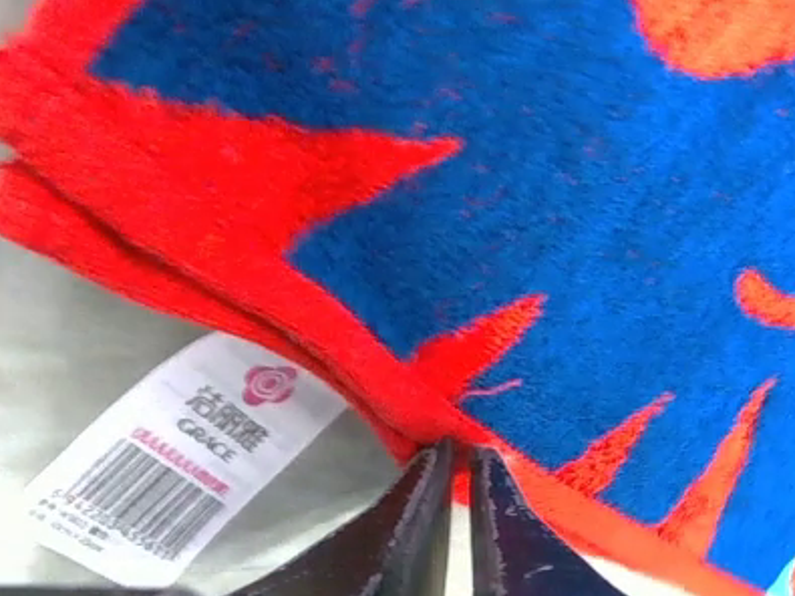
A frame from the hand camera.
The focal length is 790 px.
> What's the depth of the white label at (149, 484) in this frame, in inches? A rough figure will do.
5in
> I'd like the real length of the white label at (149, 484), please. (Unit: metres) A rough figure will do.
0.04m
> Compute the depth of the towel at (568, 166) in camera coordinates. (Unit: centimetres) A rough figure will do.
14cm
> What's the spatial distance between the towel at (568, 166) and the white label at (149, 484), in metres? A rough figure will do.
0.09m
